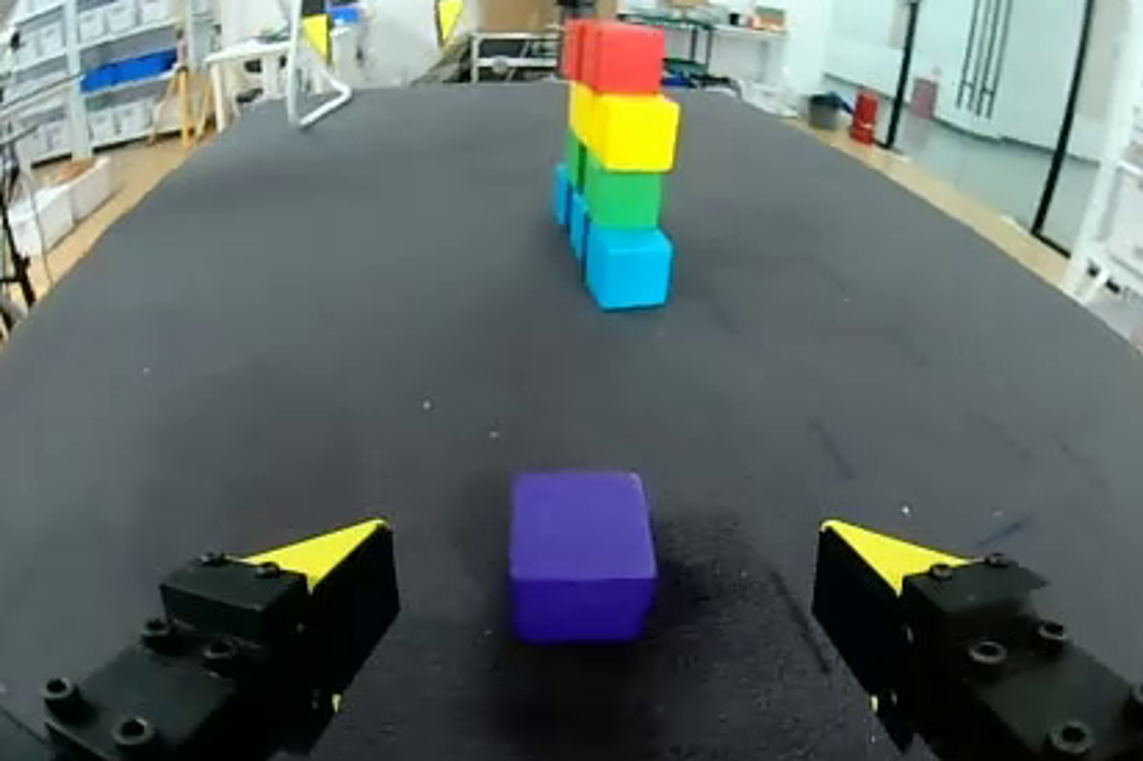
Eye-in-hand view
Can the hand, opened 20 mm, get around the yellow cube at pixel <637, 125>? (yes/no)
no

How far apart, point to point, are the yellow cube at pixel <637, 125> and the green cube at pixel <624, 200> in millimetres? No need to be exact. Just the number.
35

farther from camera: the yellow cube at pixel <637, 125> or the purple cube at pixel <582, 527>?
yellow cube

